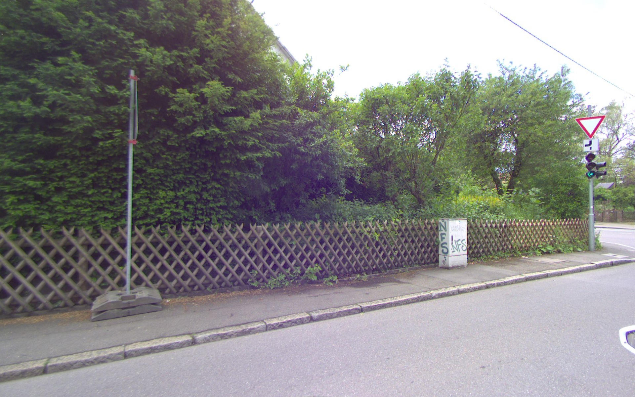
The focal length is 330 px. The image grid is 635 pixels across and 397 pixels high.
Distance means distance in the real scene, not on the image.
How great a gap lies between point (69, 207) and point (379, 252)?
558 cm

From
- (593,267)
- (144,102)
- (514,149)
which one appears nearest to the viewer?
(144,102)

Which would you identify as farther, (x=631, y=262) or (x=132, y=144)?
(x=631, y=262)

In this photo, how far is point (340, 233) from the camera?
6.73 m

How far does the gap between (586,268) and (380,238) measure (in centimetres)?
560

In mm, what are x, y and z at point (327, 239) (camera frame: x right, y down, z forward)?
(161, 741, 6554)

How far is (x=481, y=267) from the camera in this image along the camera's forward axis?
744 cm

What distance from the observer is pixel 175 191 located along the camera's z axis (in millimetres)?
4917

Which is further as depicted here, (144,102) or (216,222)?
(216,222)

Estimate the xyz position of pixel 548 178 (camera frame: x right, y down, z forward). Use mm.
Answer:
(9132, -849, 13034)

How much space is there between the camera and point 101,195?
453cm

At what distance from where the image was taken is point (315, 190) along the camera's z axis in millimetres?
7732

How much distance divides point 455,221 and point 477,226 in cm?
235

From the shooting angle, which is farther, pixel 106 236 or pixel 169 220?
pixel 169 220

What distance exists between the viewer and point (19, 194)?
4.03m

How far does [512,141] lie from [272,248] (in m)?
12.8

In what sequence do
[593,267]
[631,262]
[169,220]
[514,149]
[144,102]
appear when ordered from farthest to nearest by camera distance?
[514,149] > [631,262] > [593,267] > [169,220] > [144,102]

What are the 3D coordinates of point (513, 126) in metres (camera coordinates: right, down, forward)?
(7.90, -2.92, 13.31)

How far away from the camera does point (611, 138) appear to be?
158ft

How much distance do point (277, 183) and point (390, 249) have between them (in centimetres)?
289

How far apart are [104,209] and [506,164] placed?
13842 mm

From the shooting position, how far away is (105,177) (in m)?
4.53

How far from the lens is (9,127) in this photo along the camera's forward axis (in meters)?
4.26
